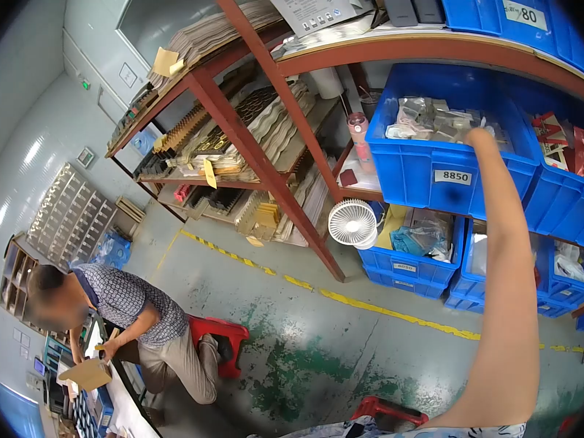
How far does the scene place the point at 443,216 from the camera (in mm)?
812

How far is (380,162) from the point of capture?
0.487 meters

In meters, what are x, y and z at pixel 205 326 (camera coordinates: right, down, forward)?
(-0.485, 0.599, 1.080)

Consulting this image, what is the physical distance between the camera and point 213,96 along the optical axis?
1.406 ft

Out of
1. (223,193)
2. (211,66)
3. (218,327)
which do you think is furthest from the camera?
(223,193)

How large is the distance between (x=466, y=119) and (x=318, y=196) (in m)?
0.664

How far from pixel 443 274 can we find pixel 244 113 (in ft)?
3.043

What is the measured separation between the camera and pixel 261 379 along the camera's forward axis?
1040 mm

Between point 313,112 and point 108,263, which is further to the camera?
point 108,263

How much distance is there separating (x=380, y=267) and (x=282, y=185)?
562 millimetres

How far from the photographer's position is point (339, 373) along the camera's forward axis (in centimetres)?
90.6

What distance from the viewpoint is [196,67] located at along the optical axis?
0.372 meters

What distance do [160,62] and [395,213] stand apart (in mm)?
1016

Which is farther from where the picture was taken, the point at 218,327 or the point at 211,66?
the point at 218,327

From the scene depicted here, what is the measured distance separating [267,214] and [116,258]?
3254mm

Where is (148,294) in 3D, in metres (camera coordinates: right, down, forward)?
(-0.635, 0.329, 0.804)

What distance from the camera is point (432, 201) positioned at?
0.503 m

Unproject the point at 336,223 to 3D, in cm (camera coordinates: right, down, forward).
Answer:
(13.6, 1.4, 67.1)

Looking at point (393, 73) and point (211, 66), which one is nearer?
point (211, 66)

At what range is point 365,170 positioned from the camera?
70.1 cm

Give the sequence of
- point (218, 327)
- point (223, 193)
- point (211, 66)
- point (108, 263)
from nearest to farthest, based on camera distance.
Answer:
point (211, 66) → point (218, 327) → point (223, 193) → point (108, 263)

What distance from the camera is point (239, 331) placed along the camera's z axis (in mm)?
1225

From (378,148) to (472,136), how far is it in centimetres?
21.6
